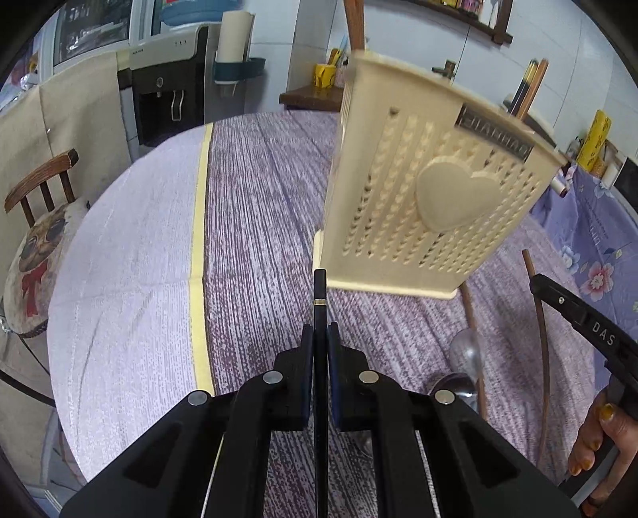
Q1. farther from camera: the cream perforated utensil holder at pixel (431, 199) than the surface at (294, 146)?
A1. No.

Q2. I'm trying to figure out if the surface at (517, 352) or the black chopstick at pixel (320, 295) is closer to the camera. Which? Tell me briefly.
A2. Should be the black chopstick at pixel (320, 295).

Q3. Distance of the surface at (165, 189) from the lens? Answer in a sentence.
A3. It's roughly 23.1 cm from the lens.

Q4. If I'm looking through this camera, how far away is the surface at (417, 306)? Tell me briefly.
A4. 18.7 cm or so.

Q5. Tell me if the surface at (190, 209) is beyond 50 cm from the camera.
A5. No.

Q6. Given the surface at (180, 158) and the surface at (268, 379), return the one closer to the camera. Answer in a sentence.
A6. The surface at (268, 379) is in front.

